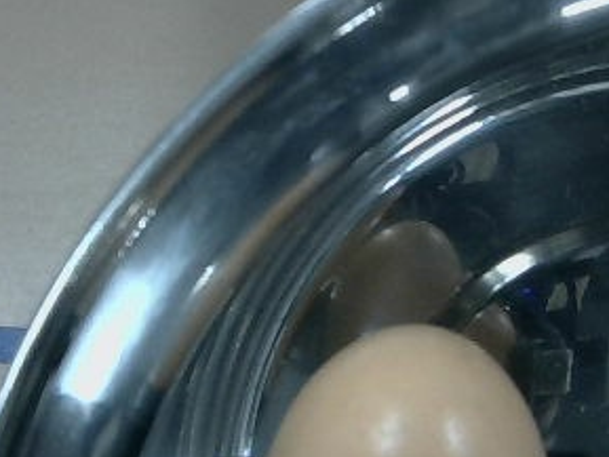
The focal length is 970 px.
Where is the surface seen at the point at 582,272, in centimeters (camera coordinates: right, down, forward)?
(6.9, 1.1, 24.2)

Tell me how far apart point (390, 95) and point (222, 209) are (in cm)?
3.7

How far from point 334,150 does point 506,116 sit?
1.94 inches

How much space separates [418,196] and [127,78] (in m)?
0.091

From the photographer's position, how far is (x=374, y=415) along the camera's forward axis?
148 millimetres

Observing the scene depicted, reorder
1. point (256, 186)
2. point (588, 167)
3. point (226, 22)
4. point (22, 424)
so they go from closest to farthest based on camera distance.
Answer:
1. point (22, 424)
2. point (256, 186)
3. point (588, 167)
4. point (226, 22)

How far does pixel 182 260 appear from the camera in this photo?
0.558ft

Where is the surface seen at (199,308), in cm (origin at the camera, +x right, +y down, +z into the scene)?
(-1.9, 1.4, 17.5)

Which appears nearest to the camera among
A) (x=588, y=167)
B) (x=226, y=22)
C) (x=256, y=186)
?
(x=256, y=186)

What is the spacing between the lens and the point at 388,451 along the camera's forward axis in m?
0.142

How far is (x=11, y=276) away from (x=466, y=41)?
155 millimetres

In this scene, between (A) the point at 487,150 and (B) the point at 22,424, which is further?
(A) the point at 487,150

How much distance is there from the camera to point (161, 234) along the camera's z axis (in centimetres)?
16.9

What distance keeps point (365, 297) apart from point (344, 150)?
55 mm

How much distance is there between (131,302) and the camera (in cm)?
15.3

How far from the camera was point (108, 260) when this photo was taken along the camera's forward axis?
16.1 centimetres

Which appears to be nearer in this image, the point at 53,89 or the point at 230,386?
the point at 230,386

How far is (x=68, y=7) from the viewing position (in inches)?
10.34

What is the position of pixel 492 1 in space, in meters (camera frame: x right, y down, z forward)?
(0.032, -0.039, 0.165)

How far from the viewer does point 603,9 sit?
0.547 ft

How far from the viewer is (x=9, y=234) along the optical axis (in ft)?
0.885

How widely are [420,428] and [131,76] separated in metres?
0.150
